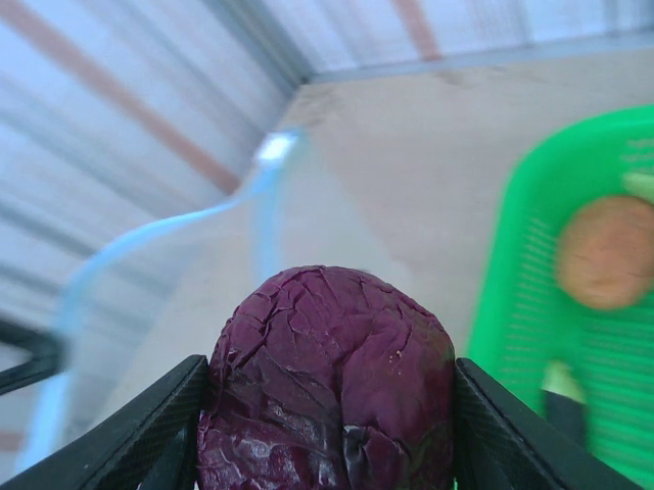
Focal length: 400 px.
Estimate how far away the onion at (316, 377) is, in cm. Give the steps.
Actual size ≈ 5.1 cm
Edge pixels: (211, 377), (453, 377)
Size in pixels = 453 - 211 = 242 px
Depth = focal length * actual size / size in pixels = 400 * 5.1 / 242 = 8.4 cm
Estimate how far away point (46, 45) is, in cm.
53.5
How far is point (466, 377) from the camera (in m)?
0.082
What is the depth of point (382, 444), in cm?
7.1
